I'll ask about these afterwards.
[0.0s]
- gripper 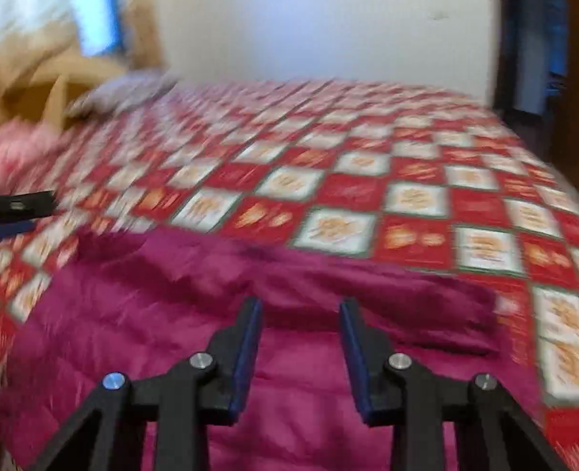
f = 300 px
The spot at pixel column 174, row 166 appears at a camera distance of 57 centimeters.
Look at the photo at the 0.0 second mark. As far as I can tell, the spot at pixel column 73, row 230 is 43 centimeters from the camera.
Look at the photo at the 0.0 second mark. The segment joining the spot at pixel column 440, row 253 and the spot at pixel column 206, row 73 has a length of 226 centimeters.
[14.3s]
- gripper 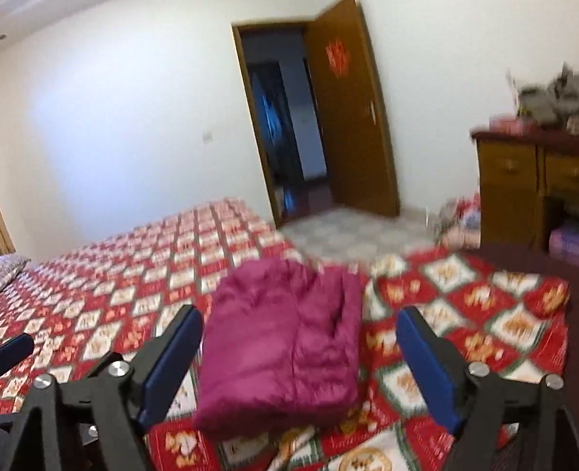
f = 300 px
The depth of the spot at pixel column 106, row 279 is 85 centimeters.
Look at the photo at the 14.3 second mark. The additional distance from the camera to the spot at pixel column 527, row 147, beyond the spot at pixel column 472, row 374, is 66 centimeters.
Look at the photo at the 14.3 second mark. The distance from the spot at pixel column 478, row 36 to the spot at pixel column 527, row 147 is 87 centimeters.
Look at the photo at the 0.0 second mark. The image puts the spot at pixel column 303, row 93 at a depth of 105 centimeters.
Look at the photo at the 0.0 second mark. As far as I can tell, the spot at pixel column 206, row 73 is 199 centimeters from the camera.
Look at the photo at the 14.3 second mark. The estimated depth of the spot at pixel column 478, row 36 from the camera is 107 centimeters.
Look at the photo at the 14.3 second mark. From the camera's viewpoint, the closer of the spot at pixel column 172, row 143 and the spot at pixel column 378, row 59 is the spot at pixel column 378, row 59.
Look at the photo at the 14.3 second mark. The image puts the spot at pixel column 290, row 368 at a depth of 28 centimeters.
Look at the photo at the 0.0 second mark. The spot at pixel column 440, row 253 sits 31 centimeters from the camera.
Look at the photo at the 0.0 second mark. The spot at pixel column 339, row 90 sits 105 centimeters from the camera.
